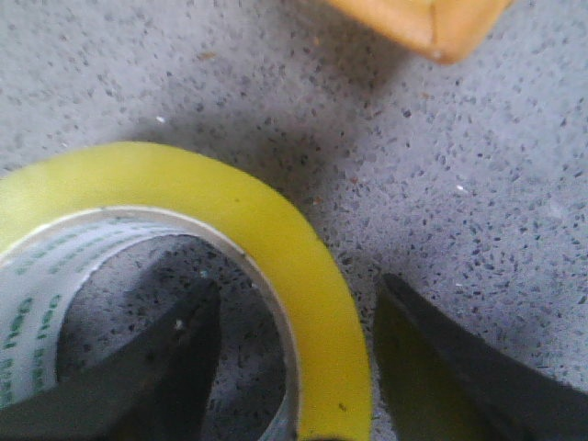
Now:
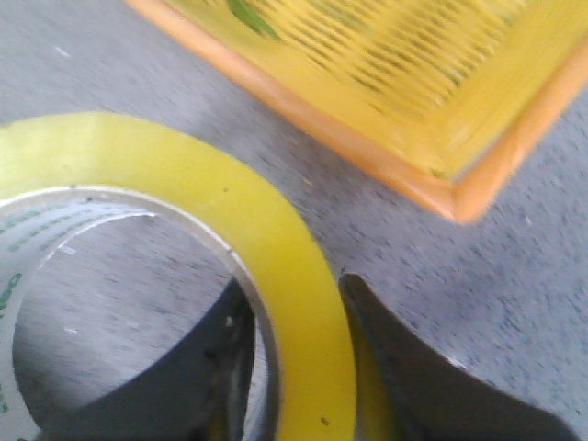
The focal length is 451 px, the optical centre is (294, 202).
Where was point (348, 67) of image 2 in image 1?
out of view
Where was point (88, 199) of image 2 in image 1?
moved
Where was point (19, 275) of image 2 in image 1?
moved
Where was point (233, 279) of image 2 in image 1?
on the gripper
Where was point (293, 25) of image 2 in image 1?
out of view
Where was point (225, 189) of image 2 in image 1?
moved
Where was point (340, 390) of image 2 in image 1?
moved
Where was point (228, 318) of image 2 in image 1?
on the gripper
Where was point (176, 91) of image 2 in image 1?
out of view
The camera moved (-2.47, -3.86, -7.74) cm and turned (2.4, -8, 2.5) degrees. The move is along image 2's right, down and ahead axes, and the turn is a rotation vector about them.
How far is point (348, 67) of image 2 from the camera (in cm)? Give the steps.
In image 1: out of view, so can't triangulate
Estimated depth ~ 23.9 cm
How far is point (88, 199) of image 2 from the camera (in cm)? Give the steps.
In image 1: it moved, so can't triangulate
Estimated depth ~ 9.2 cm
